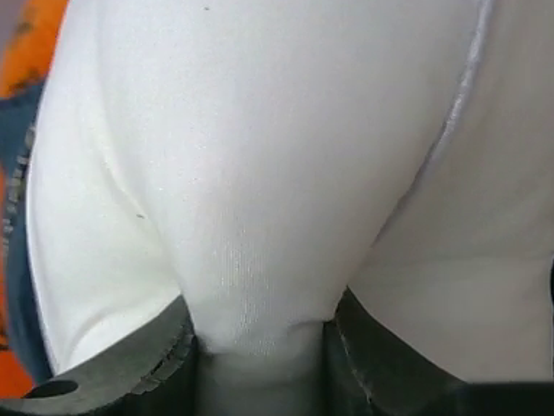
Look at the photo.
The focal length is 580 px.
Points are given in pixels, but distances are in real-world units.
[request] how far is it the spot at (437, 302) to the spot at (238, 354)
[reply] about 7.1 centimeters
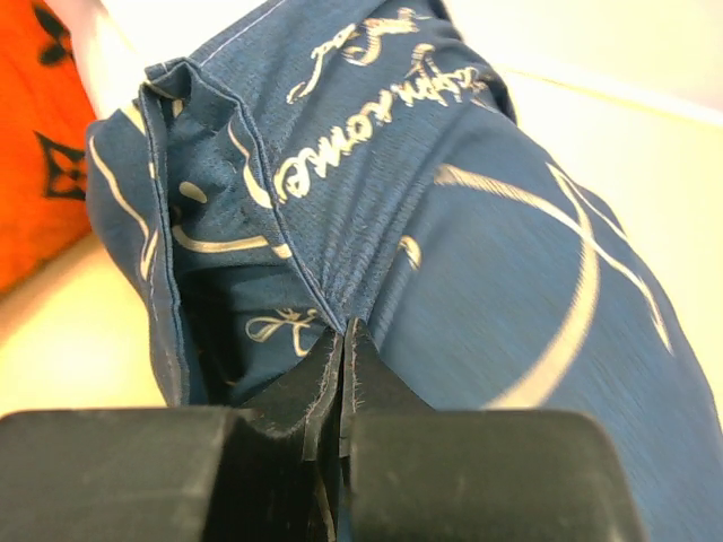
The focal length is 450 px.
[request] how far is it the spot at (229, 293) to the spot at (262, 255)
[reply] about 2.1 centimeters
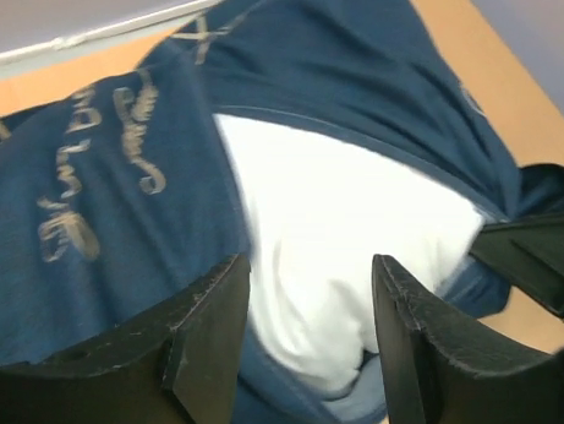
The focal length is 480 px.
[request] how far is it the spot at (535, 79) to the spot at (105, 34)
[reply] about 56.9 centimeters
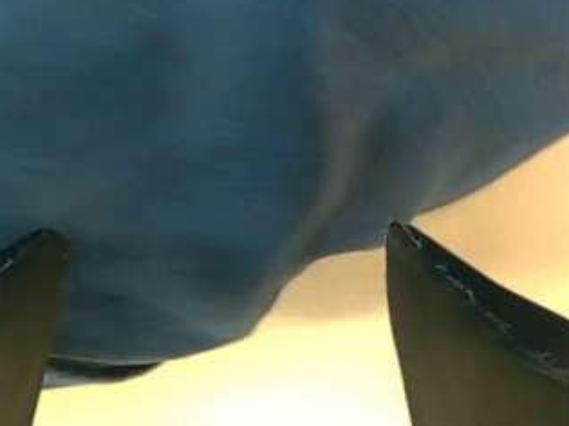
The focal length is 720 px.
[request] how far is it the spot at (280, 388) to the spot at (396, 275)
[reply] about 18.6 centimeters
